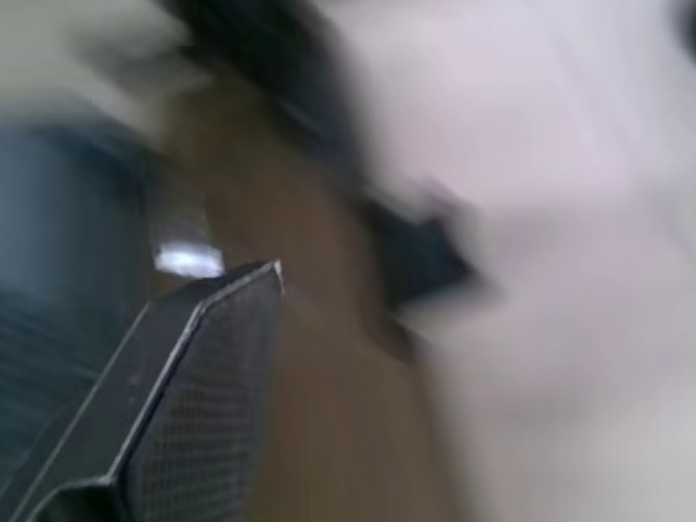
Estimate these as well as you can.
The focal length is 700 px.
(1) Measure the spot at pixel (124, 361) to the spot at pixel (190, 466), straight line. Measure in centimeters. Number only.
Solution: 1.2
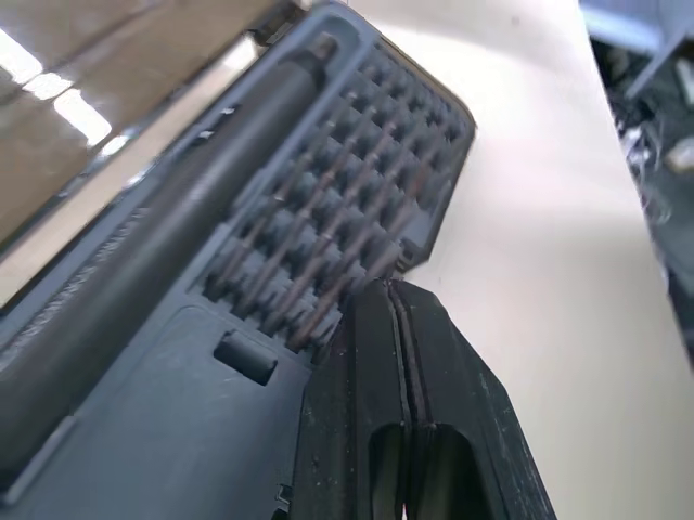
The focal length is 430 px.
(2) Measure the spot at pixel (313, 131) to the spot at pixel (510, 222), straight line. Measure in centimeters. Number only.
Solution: 9.7
